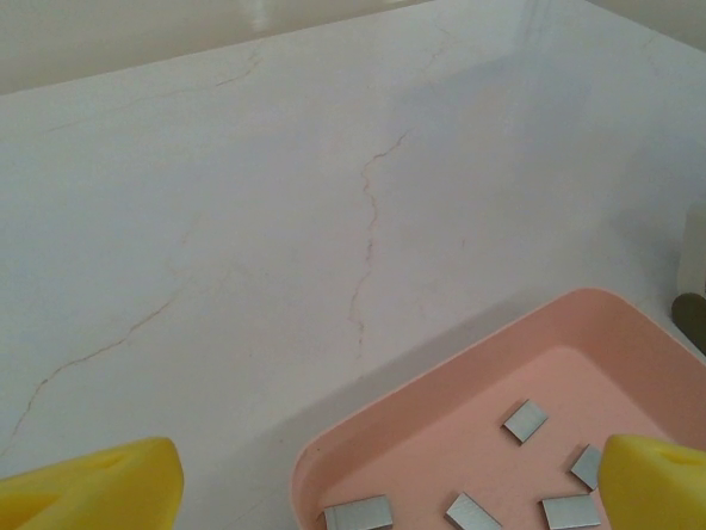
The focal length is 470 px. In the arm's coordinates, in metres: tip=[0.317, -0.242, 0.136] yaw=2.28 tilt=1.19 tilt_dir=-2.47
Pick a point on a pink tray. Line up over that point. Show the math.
Pink tray: at (477, 358)
Where the gripper would land: below the image
Gap right in the image ≈ 0.047 m
Gap up in the image ≈ 0.081 m
Image right, in the arm's axes = (cos(yaw), sin(yaw)) = (cos(2.28), sin(2.28)) = (-0.651, 0.759)
Image up, in the arm's axes = (-sin(yaw), cos(yaw)) = (-0.759, -0.651)
Move = gap right × image right + gap up × image up = 0.047 × (-0.651, 0.759) + 0.081 × (-0.759, -0.651) = (-0.092, -0.017) m
Goal = tip + move = (0.317, -0.242) + (-0.092, -0.017) = (0.225, -0.259) m
Length of the move = √((-0.092)² + (-0.017)²) = 0.094 m
Lined up already (within 0.02 m)? 0.094 ≥ 0.02, so no
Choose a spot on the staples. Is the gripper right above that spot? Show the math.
Staples: at (475, 521)
Where the gripper would land: below the image
Gap right in the image ≈ 0.044 m
Gap up in the image ≈ 0.021 m
Image right, in the arm's axes = (cos(yaw), sin(yaw)) = (cos(2.28), sin(2.28)) = (-0.651, 0.759)
Image up, in the arm's axes = (-sin(yaw), cos(yaw)) = (-0.759, -0.651)
Move = gap right × image right + gap up × image up = 0.044 × (-0.651, 0.759) + 0.021 × (-0.759, -0.651) = (-0.045, 0.020) m
Goal = tip + move = (0.317, -0.242) + (-0.045, 0.020) = (0.272, -0.222) m
Length of the move = √((-0.045)² + 0.020²) = 0.049 m
Lined up (within 0.02 m)? 0.049 ≥ 0.02, so no
